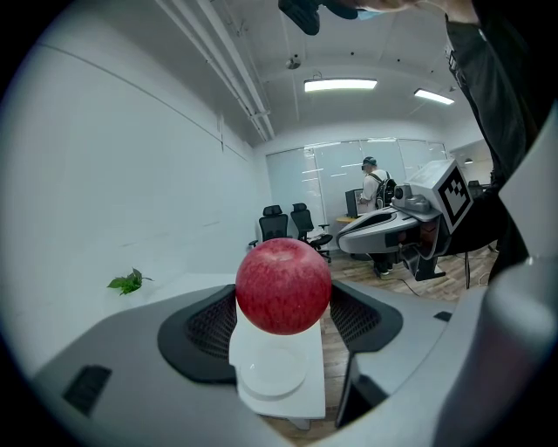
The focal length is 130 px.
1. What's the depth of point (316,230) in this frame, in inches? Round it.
Approx. 100 inches.
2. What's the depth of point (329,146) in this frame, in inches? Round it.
Approx. 103 inches.
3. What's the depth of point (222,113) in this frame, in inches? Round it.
Approx. 62 inches.
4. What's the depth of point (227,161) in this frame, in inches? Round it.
Approx. 67 inches.
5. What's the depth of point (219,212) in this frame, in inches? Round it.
Approx. 56 inches.
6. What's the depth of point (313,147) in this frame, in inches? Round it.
Approx. 105 inches.
